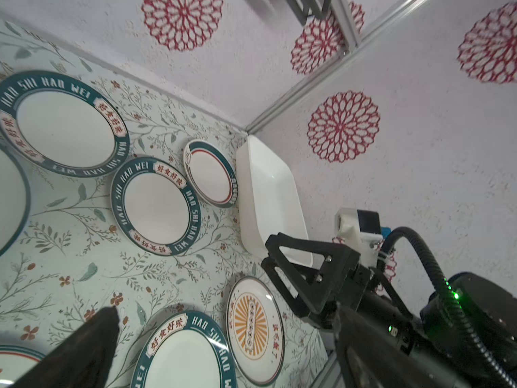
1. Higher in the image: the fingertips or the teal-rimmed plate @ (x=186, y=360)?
The fingertips
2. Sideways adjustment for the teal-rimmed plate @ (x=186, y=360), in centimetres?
6.4 centimeters left
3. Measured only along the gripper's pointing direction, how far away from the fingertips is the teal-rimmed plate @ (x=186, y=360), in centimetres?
13.8 centimeters
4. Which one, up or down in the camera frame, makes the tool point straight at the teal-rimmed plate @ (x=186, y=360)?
Down
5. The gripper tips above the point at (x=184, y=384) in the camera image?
Yes
